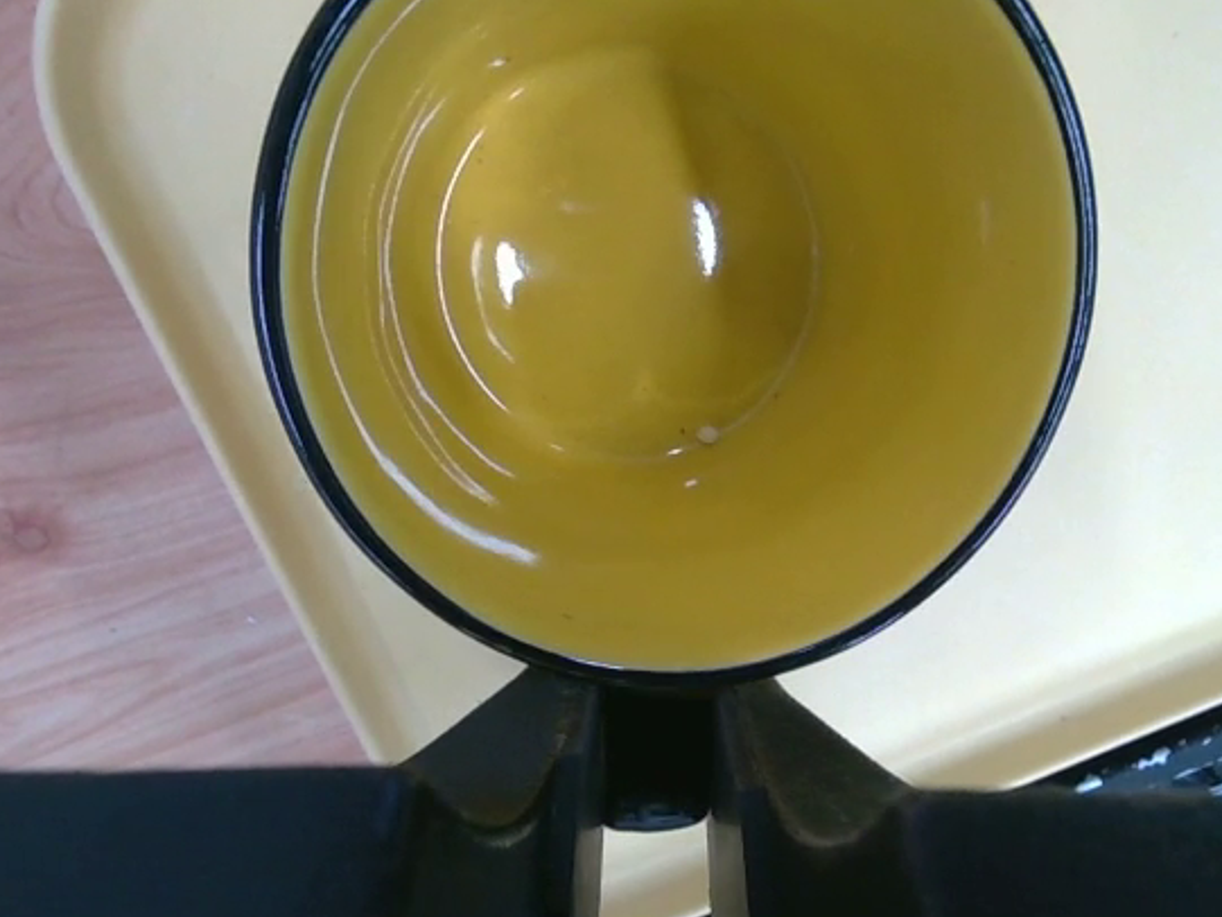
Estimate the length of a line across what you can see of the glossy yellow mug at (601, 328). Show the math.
True size ≈ 9.0 cm
Edges: (260, 328), (1085, 328)
Size in the image = 1085 - 260 = 825 px
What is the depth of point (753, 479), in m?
0.134
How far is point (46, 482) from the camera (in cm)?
16.7
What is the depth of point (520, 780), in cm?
7.9
